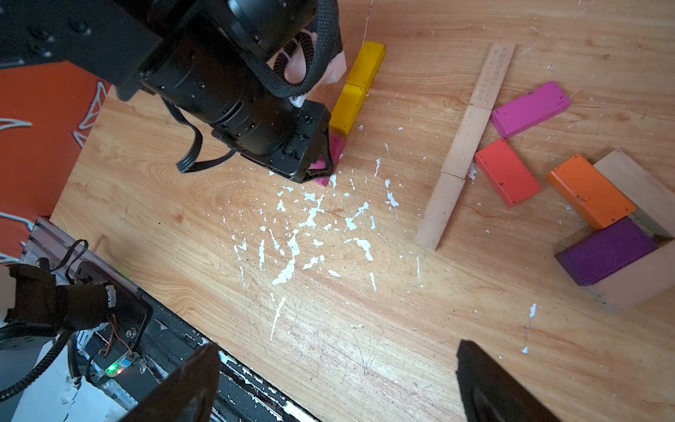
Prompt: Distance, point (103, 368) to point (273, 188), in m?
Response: 0.36 meters

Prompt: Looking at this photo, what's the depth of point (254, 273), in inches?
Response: 14 inches

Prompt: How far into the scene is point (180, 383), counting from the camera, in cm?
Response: 7 centimeters

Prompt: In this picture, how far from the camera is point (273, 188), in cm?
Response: 36 centimeters

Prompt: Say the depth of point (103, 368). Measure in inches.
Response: 15 inches

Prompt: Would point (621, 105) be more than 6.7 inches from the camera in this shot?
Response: yes

